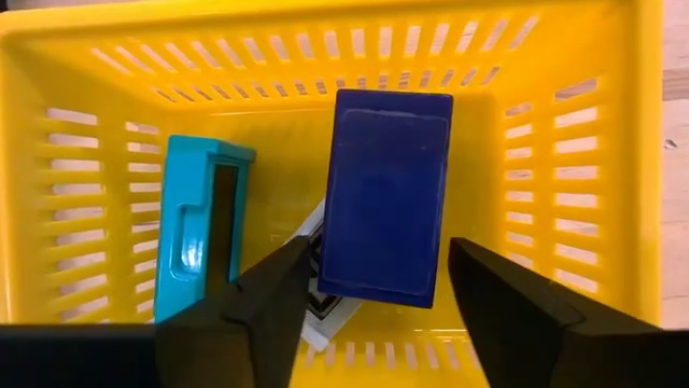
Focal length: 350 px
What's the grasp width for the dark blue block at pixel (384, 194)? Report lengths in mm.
Just about 31 mm.

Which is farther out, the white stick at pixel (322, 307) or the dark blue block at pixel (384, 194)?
The white stick is further away.

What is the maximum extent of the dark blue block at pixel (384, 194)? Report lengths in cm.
Around 5.7 cm, longest side.

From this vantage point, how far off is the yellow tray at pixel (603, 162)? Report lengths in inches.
Its depth is about 3.2 in.

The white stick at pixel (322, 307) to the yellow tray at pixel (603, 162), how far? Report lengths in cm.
About 9.1 cm.

